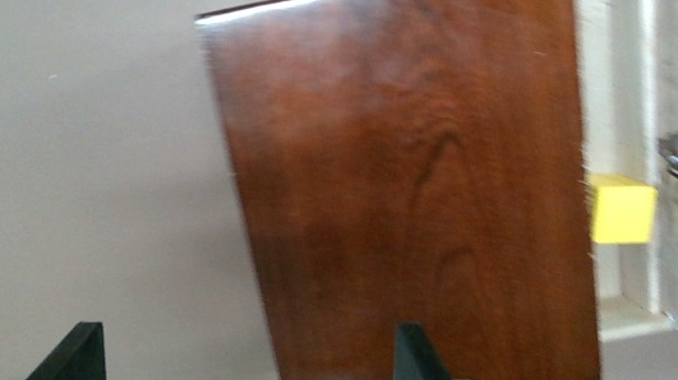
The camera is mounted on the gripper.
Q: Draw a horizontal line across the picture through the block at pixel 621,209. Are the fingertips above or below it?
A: Below.
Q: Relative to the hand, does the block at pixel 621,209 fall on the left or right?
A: Right.
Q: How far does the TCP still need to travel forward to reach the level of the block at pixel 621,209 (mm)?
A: 249 mm.
